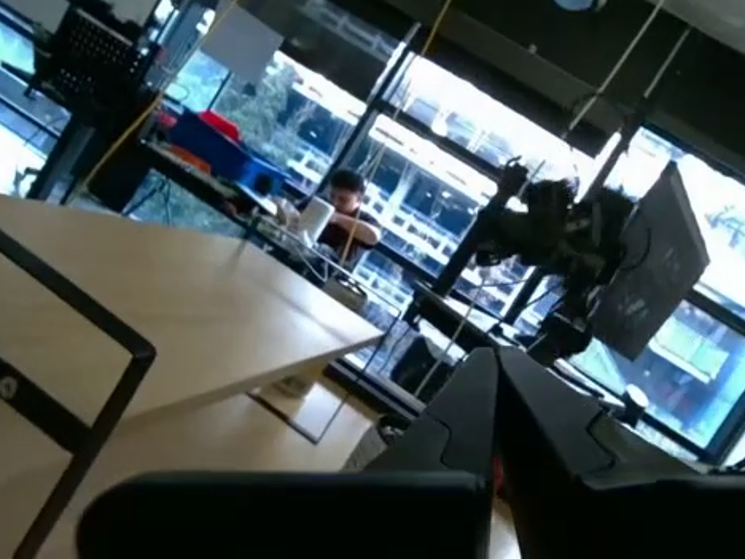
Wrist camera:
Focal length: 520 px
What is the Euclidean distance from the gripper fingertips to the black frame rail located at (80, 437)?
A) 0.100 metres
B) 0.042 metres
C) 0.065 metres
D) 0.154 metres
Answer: D
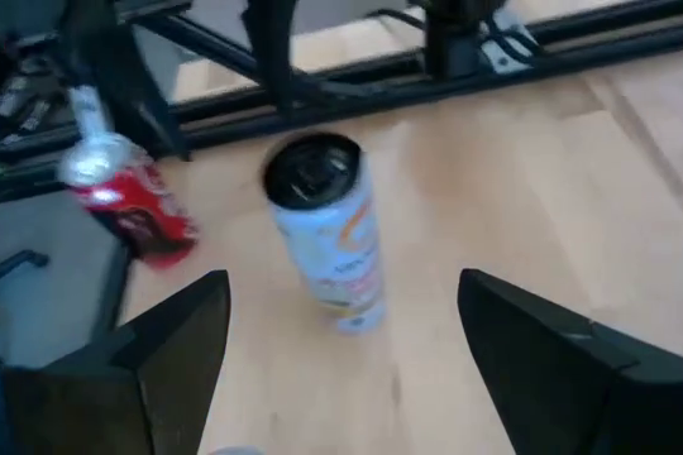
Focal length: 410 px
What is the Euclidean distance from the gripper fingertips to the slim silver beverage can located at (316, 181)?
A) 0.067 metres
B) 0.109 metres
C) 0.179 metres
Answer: B
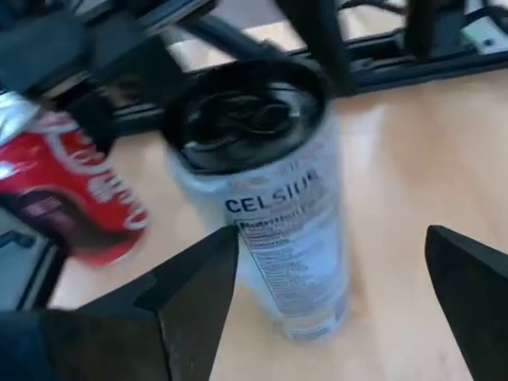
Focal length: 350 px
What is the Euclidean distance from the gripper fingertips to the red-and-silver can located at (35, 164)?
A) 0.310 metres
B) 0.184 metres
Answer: B
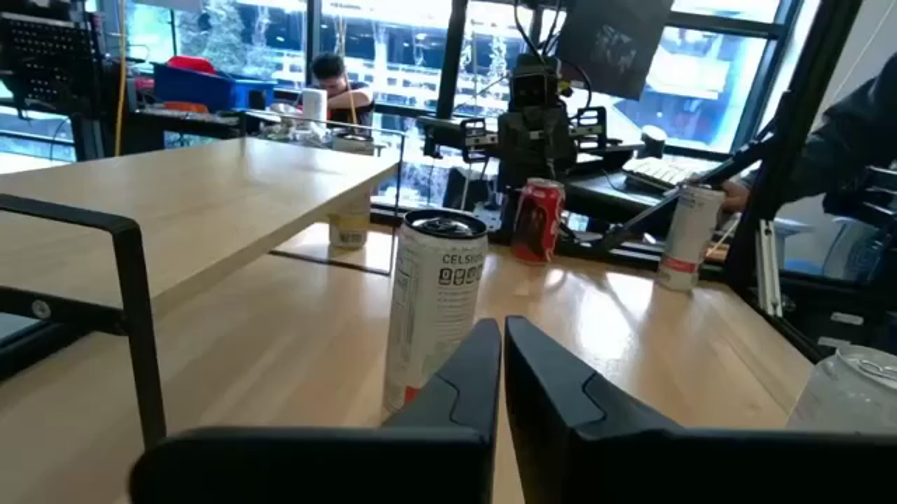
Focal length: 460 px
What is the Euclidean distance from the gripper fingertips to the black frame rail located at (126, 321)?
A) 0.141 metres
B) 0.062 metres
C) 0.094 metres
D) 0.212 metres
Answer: A
